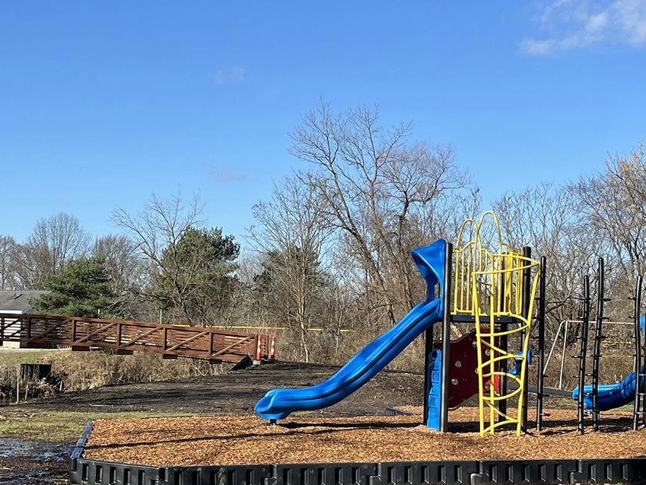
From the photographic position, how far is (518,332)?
13.3 meters

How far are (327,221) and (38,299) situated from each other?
23.5 m

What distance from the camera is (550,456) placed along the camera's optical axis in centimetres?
1093

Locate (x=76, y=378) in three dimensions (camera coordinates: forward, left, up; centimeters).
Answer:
(3323, 855, -473)

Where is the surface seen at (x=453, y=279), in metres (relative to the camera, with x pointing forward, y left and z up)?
(13.60, -1.90, -0.53)

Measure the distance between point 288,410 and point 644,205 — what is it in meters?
28.0

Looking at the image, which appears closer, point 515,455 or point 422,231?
point 515,455

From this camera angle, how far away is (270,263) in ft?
155

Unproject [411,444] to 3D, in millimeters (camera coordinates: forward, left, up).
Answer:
(12200, -1155, -2636)

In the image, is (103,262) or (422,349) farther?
(103,262)

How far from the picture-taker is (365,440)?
1262 centimetres

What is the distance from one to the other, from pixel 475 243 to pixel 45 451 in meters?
6.90

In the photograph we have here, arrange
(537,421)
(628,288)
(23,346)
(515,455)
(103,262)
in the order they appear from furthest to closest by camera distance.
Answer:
(103,262)
(628,288)
(23,346)
(537,421)
(515,455)

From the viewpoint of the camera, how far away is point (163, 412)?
71.6 ft

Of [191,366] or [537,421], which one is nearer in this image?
[537,421]

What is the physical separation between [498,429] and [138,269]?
160ft

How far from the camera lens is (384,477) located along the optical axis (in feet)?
33.5

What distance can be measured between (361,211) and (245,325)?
11.8 metres

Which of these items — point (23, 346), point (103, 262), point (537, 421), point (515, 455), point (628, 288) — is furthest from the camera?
point (103, 262)

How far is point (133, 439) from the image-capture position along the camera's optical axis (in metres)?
12.9

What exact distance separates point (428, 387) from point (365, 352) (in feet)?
4.05

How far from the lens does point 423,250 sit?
13.9m

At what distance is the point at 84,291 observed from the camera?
52.1 meters
